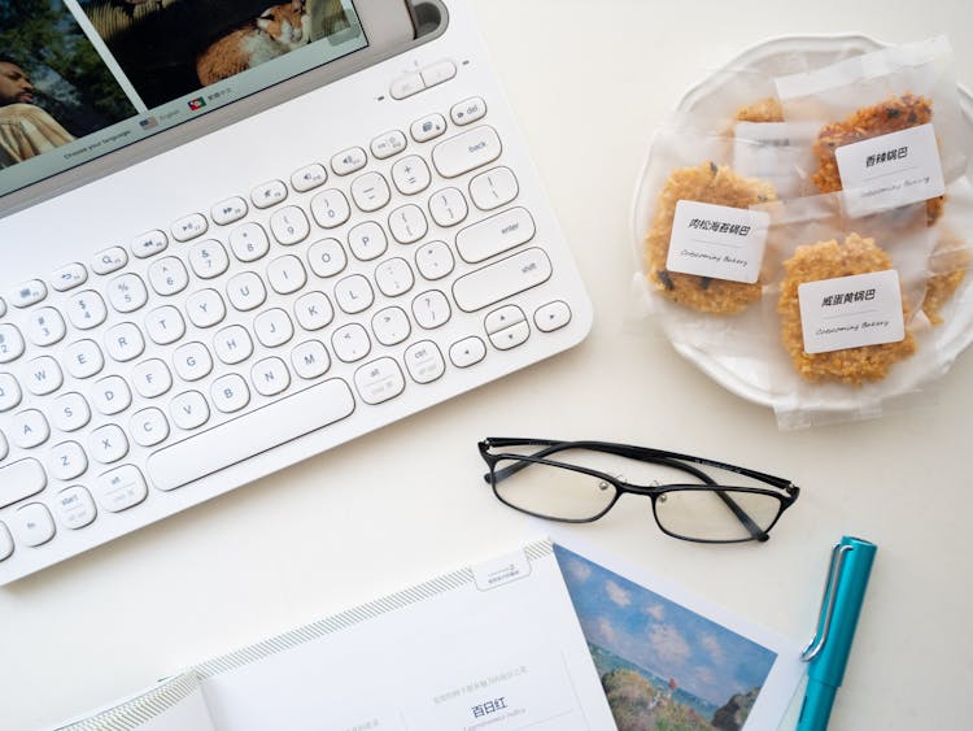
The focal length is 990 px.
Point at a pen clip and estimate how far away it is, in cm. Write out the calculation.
Pixel: (827, 604)
Endpoints: (810, 661), (842, 545)
Apparent size = √((842 - 810)² + (661 - 545)²) = 120 px
Real size ≈ 5.1 cm
Distance from the camera = focal length · real size / apparent size = 990 · 5.1 / 120 = 42.1 cm
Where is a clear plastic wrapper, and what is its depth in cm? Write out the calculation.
Pixel: (846, 310)
Endpoints: (841, 196), (843, 420)
Apparent size = √((843 - 841)² + (420 - 196)²) = 224 px
Real size ≈ 9.2 cm
Distance from the camera = focal length · real size / apparent size = 990 · 9.2 / 224 = 40.7 cm
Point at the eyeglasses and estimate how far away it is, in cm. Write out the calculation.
Pixel: (635, 474)
Endpoints: (487, 464), (790, 505)
Apparent size = √((790 - 487)² + (505 - 464)²) = 306 px
Real size ≈ 13.3 cm
Distance from the camera = focal length · real size / apparent size = 990 · 13.3 / 306 = 43.0 cm
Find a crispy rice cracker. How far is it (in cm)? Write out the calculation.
Pixel: (830, 269)
Endpoints: (820, 242), (851, 384)
Apparent size = √((851 - 820)² + (384 - 242)²) = 145 px
Real size ≈ 6.0 cm
Distance from the camera = focal length · real size / apparent size = 990 · 6.0 / 145 = 41.0 cm
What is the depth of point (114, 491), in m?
0.412
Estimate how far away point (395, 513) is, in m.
0.430
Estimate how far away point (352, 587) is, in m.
0.430
